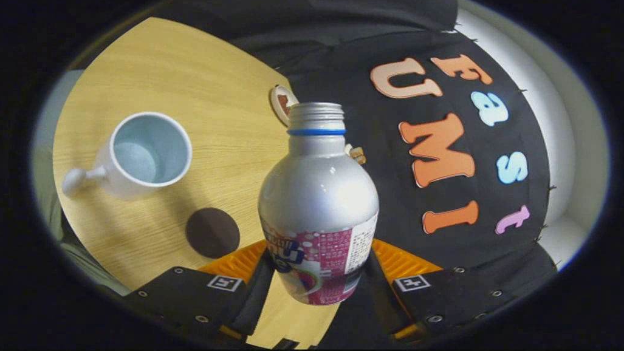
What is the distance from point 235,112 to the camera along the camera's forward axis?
1.257ft

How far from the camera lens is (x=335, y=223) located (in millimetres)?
88

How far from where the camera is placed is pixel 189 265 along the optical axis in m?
0.178

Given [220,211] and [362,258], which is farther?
[220,211]

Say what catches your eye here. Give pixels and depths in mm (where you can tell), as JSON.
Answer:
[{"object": "silver bottle", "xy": [319, 200], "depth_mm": 88}, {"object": "dark round coaster", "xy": [212, 232], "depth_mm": 240}, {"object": "wooden table", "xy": [206, 85], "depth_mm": 303}, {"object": "white cup", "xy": [146, 155]}]

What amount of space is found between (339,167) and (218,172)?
258 mm

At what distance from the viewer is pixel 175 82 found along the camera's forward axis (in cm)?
22.6

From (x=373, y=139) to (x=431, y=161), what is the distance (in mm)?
263

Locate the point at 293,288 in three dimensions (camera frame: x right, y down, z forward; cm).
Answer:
(-1.4, 9.5, 11.9)

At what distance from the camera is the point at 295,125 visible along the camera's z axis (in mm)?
95

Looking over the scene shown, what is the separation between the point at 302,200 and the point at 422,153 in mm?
763

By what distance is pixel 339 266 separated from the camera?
0.101m

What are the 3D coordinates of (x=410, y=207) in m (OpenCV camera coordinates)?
(0.397, 0.152, 0.713)

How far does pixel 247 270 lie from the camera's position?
0.315 feet

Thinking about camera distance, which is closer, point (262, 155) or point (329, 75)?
point (262, 155)

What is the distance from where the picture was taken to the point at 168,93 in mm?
214

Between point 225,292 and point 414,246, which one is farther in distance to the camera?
point 414,246

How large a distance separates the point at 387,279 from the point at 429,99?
0.874 metres
